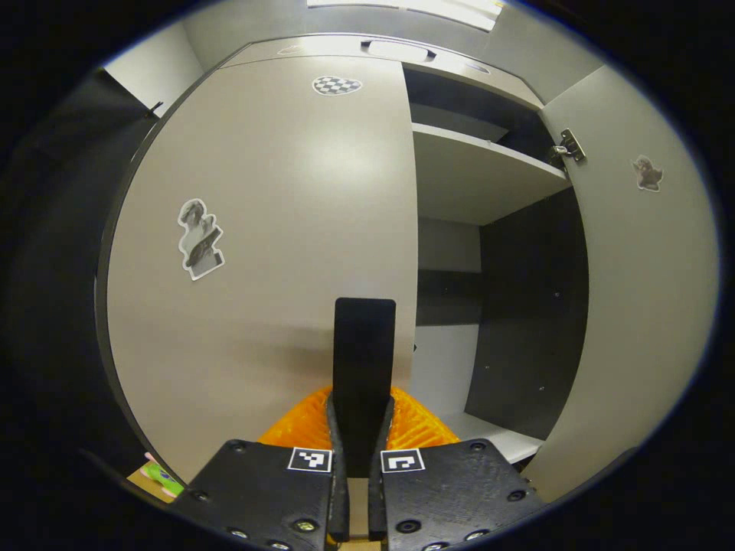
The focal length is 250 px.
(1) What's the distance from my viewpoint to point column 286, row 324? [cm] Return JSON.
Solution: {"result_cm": 13.6}
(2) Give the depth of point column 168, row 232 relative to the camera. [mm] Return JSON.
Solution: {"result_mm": 127}
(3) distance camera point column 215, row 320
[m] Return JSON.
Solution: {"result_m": 0.129}
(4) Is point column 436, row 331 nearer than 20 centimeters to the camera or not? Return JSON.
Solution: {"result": false}
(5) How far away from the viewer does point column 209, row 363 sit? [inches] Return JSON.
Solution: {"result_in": 4.9}
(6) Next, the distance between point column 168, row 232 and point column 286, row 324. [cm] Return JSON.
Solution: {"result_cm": 11.5}
